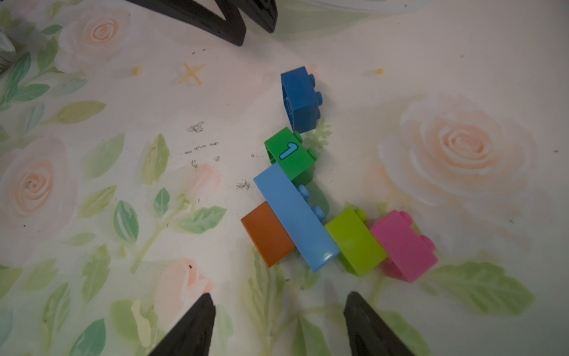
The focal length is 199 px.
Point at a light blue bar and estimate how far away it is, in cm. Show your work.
Location: (307, 233)
Endpoints: (283, 226), (309, 208)
Apparent span = √((309 - 283)² + (226 - 208)²) = 32 px
Physical span ≈ 1.9 cm
Depth = focal length × physical span / apparent span = 199 × 1.9 / 32 = 11.8 cm
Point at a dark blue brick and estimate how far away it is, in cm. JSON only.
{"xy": [301, 97], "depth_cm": 14.2}
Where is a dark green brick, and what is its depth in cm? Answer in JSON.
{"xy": [290, 154], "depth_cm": 13.0}
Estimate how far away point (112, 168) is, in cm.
17.8
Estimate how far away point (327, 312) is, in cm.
13.0
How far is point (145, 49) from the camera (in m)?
0.215
